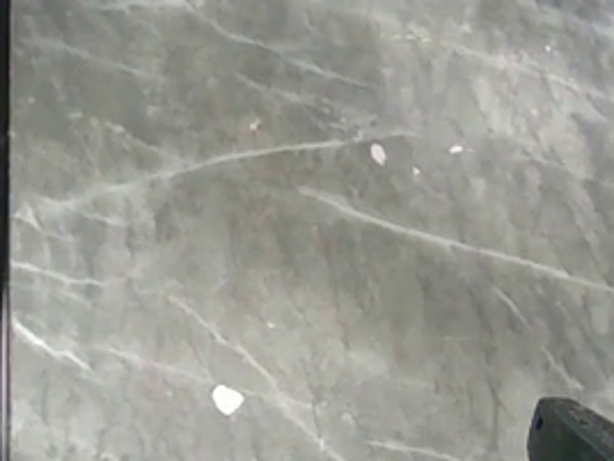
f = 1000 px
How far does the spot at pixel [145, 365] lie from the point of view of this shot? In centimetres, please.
33.3
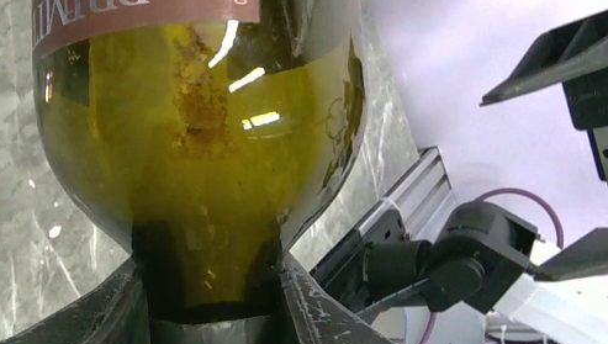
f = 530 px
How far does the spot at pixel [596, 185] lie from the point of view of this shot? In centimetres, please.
69.8
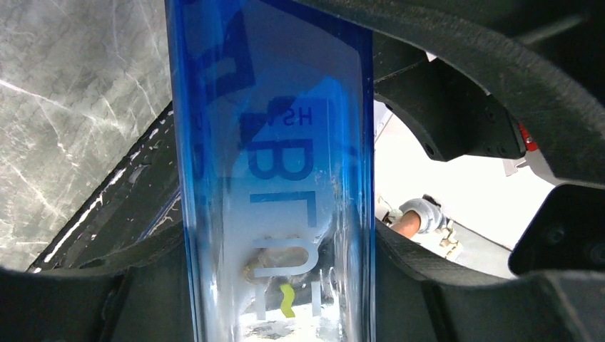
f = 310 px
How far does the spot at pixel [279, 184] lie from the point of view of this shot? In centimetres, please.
9.1
